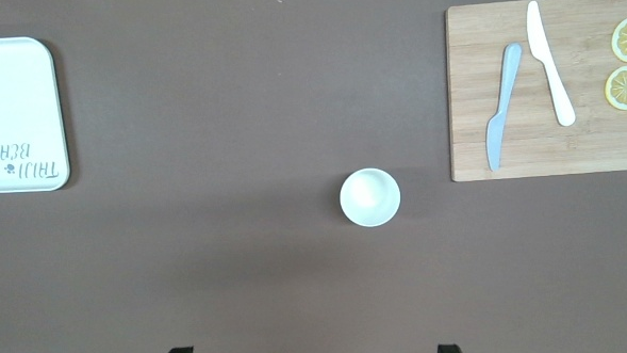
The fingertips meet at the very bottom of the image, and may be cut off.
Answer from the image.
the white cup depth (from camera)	57.3 centimeters
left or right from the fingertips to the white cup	Right
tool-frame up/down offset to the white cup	2.2 centimeters up
